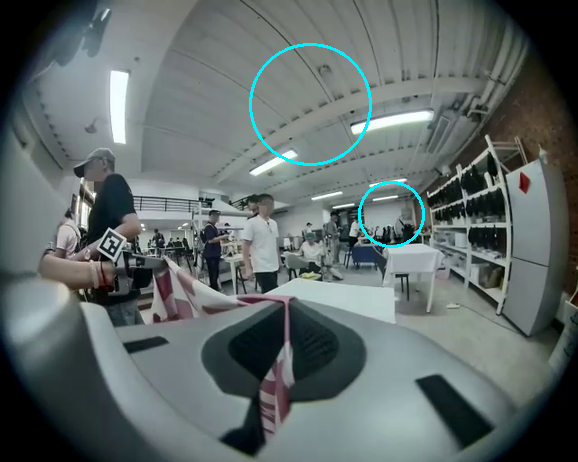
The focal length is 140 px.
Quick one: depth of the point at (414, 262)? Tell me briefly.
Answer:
122 centimeters or so.
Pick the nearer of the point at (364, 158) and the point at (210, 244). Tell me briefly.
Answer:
That's the point at (210, 244).
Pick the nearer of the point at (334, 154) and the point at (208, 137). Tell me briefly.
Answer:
The point at (208, 137), by the look of it.
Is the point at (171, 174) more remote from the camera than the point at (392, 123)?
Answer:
yes
